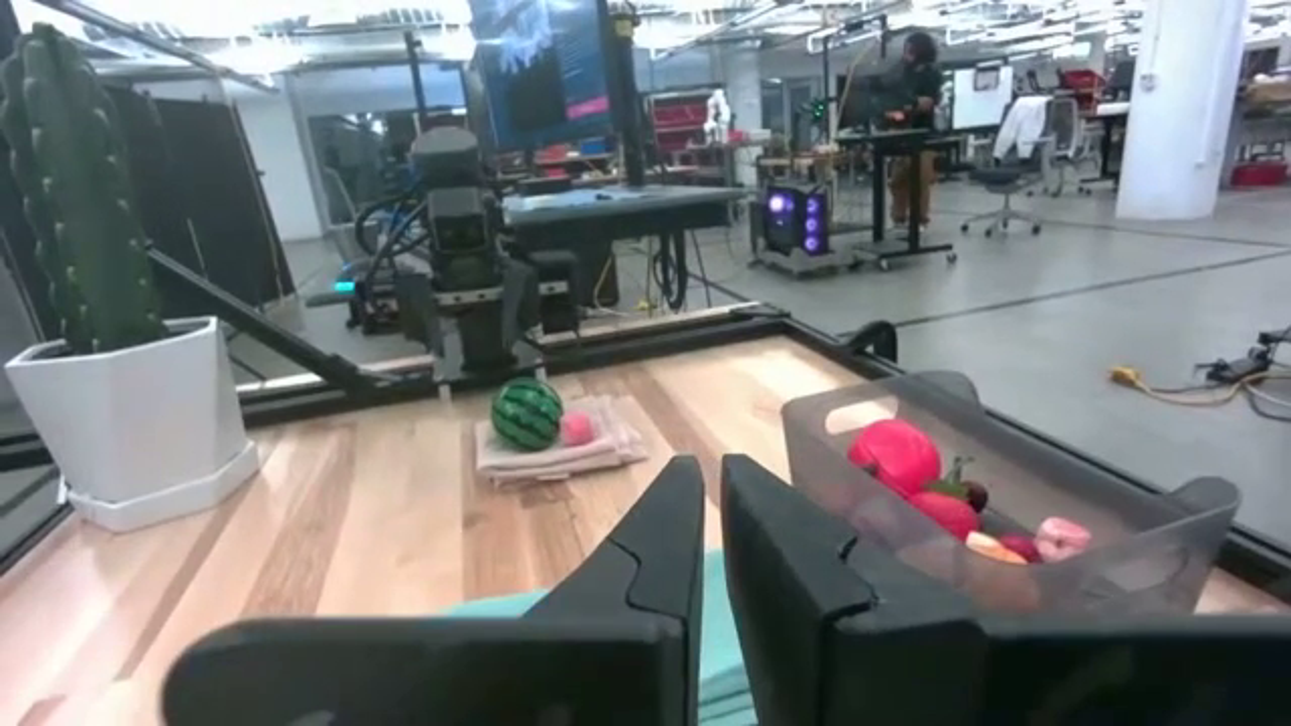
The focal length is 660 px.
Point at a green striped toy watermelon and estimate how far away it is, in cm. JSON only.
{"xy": [527, 404], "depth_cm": 53.5}
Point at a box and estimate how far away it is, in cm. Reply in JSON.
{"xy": [1140, 571], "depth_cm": 26.9}
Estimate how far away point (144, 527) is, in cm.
50.4
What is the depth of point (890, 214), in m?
4.560
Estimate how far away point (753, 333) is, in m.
0.831
